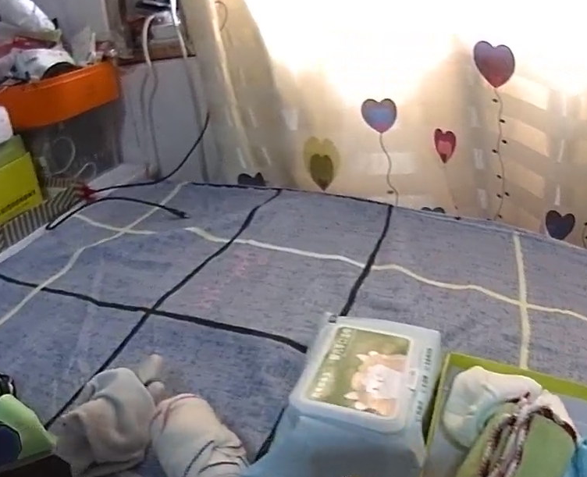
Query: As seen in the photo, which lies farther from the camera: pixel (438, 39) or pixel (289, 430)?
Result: pixel (438, 39)
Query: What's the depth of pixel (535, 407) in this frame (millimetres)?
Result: 226 millimeters
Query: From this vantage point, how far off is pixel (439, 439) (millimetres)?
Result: 274 millimeters
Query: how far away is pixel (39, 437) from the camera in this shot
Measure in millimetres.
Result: 275 millimeters
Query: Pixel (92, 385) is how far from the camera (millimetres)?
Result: 287 millimeters
